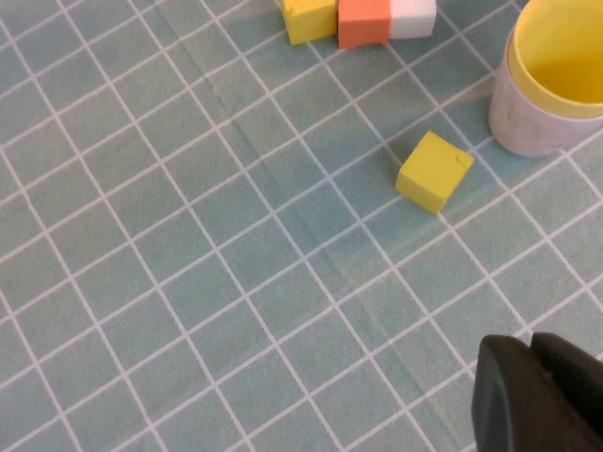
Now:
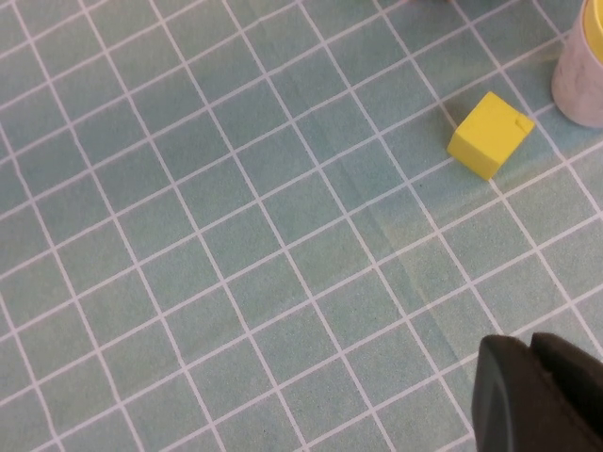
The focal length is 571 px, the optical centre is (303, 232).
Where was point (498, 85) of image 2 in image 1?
[438, 123]
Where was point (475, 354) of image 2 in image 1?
[440, 384]
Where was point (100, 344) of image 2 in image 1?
[64, 408]
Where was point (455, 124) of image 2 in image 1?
[400, 163]
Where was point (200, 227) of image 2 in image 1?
[159, 281]
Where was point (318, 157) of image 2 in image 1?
[272, 204]
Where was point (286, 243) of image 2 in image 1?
[247, 290]
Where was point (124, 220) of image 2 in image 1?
[82, 281]
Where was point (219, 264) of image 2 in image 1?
[180, 316]
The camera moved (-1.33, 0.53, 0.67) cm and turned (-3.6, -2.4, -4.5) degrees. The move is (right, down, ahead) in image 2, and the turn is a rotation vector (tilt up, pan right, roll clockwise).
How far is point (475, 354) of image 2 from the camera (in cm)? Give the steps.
Match in image 1: (440, 384)
Lens distortion: small
Corrected for the turn = (440, 384) rotated by (3.6, 2.4, 4.5) degrees = (452, 359)
Shift in x = 452 - 475 = -23 px
Pixels from centre = 452 - 303 = 149 px
Depth = (focal length × move right - pixels from centre × move ahead) / shift = (571 × (-1.33) - 149 × 0.67) / (-23) = (-759.43 - 99.83) / (-23) = -859.26 / (-23) = 37.4 cm
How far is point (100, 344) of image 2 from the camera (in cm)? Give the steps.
Match in image 1: (64, 408)
Lens distortion: small
Corrected for the turn = (64, 408) rotated by (3.6, 2.4, 4.5) degrees = (84, 349)
Shift in x = 84 - 100 = -16 px
Pixels from centre = 84 - 303 = -219 px
Depth = (focal length × move right - pixels from centre × move ahead) / shift = (571 × (-1.33) - (-219) × 0.67) / (-16) = (-759.43 - (-146.73)) / (-16) = -612.7 / (-16) = 38.3 cm
